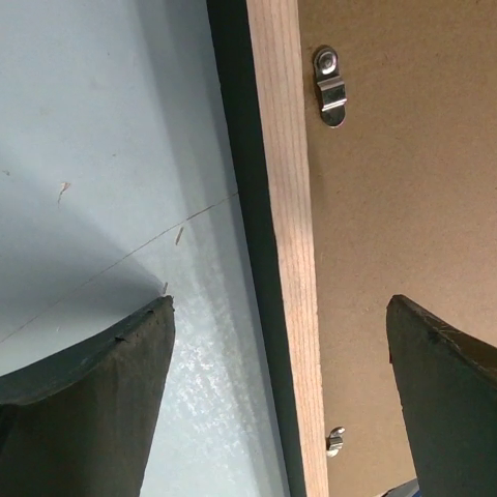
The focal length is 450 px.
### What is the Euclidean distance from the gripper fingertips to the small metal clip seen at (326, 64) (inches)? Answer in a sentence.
The distance separating the small metal clip seen at (326, 64) from the fingertips is 3.0 inches.

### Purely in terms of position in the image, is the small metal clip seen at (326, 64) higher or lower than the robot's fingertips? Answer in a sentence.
In the image, the small metal clip seen at (326, 64) appears higher than the robot's fingertips.

